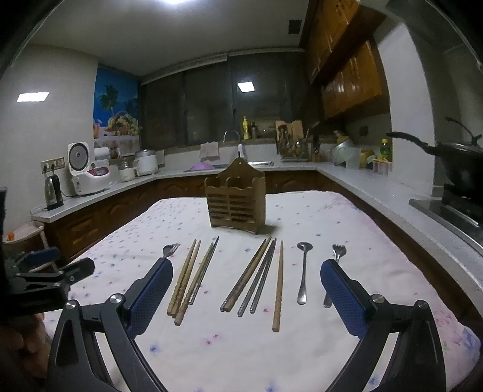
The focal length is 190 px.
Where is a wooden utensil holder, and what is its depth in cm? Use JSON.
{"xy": [235, 194], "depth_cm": 45.1}
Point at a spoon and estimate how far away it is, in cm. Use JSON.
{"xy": [304, 247], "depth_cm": 37.4}
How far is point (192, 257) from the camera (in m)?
0.364
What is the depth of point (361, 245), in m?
0.340
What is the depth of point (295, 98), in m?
1.829
